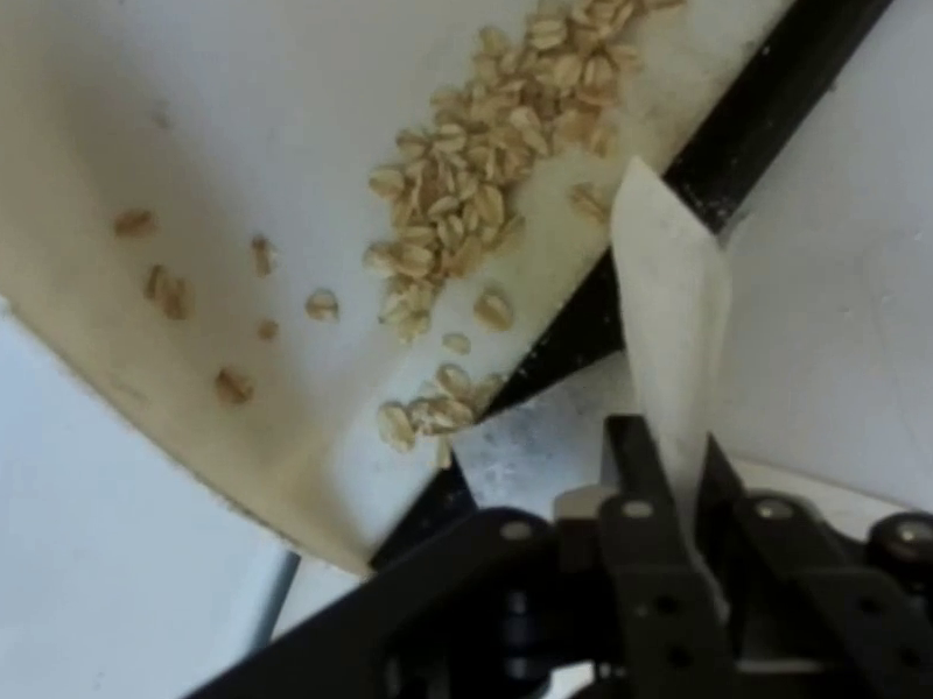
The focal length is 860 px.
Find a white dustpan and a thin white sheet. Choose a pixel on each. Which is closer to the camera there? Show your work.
White dustpan: pixel (211, 86), depth: about 19.6 cm
Thin white sheet: pixel (671, 291), depth: about 16.0 cm
Comparison: 16.0 < 19.6
Answer: thin white sheet
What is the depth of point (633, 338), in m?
0.161
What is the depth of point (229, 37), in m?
0.197
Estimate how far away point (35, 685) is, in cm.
18.2
